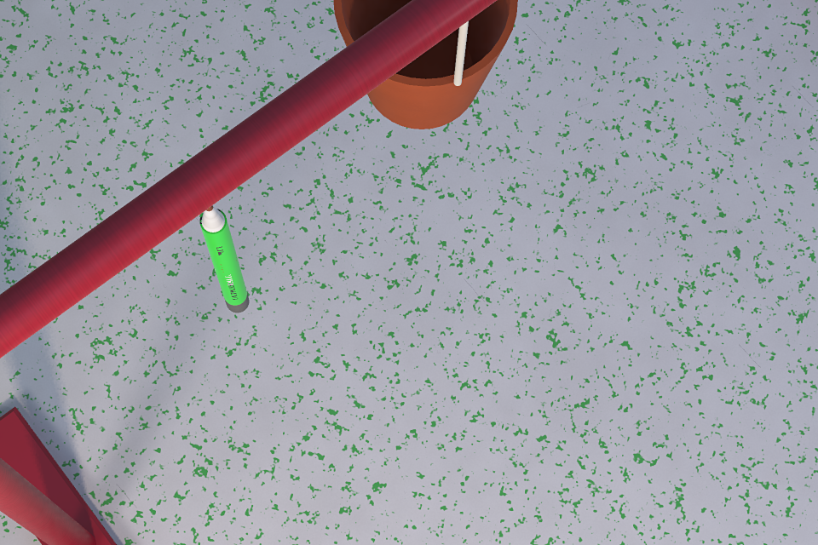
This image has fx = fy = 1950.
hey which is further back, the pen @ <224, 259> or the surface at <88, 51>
surface at <88, 51>

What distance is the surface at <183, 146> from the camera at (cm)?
106.1

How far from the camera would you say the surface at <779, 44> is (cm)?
108.1

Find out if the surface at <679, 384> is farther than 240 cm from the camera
no

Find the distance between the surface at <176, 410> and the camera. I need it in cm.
102.5

